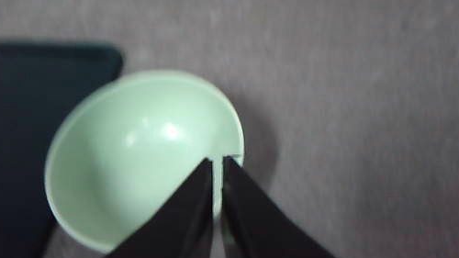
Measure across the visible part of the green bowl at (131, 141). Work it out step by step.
Actual size ≈ 13.8 cm
Opposite edges: (45, 188), (239, 122)
Size in the image = √((239 - 45)² + (188 - 122)²) = 205 px
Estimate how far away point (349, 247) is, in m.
0.279
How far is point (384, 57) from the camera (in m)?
0.378
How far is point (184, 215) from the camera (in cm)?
8.9
